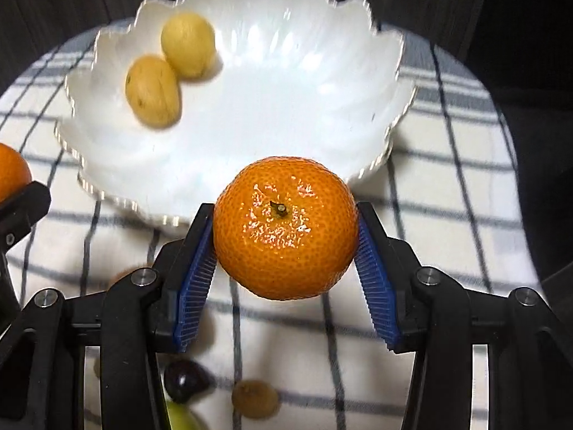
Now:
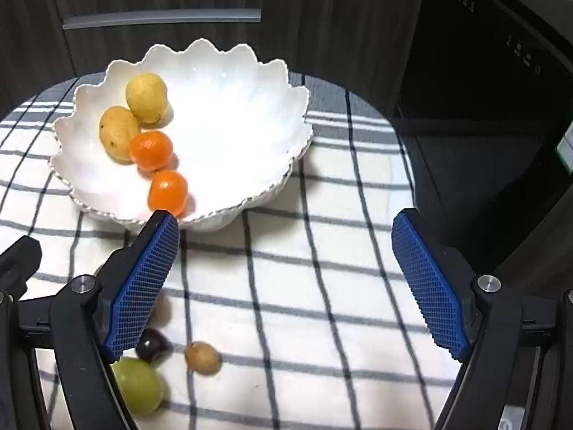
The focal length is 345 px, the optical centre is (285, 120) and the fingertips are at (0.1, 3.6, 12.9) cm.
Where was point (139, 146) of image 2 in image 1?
[176, 105]
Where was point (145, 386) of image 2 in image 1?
out of view
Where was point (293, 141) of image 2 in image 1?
[383, 104]
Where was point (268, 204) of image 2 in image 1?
[358, 186]
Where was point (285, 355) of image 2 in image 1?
[365, 394]
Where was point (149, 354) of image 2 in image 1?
[183, 395]
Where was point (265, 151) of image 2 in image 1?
[342, 114]
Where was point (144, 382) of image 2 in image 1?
[178, 427]
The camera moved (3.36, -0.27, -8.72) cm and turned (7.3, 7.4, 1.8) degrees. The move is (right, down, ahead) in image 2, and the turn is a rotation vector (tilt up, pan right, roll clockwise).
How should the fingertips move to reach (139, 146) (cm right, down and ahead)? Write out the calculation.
Same point in image 1: (176, 105)
Lens distortion: too large to triangulate
Depth by eye ~ 33.5 cm
Right of the camera ~ -15.1 cm
Down from the camera ~ 2.7 cm
Offset = (right, down, depth) - fingertips = (-15.1, 2.7, 33.5) - (0.1, 3.6, 12.9) = (-15.2, -0.9, 20.6) cm
If I closed now, would that point be between the fingertips? no
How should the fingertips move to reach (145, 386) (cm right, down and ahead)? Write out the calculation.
Same point in image 1: out of view, so can't triangulate
Depth by eye ~ 16.7 cm
Right of the camera ~ -9.4 cm
Down from the camera ~ 18.0 cm
Offset = (right, down, depth) - fingertips = (-9.4, 18.0, 16.7) - (0.1, 3.6, 12.9) = (-9.5, 14.4, 3.8) cm
If I closed now, would that point be between the fingertips? no
